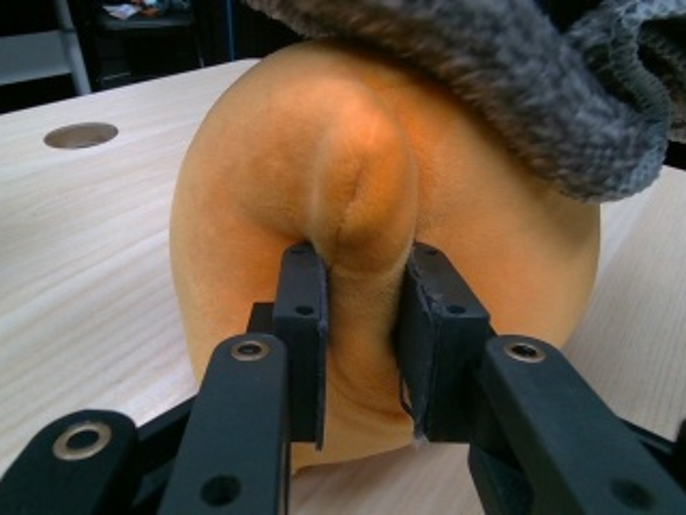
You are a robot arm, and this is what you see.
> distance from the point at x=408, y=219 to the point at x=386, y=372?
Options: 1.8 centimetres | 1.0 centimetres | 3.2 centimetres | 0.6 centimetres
3.2 centimetres
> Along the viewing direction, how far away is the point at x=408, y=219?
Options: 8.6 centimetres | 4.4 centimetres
8.6 centimetres
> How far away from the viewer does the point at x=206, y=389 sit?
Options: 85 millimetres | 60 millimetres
60 millimetres
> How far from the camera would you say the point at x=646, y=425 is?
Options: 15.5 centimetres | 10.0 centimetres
15.5 centimetres
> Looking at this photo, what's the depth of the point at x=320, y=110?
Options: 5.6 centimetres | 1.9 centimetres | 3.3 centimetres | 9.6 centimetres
9.6 centimetres
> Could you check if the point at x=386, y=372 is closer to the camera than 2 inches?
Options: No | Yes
No
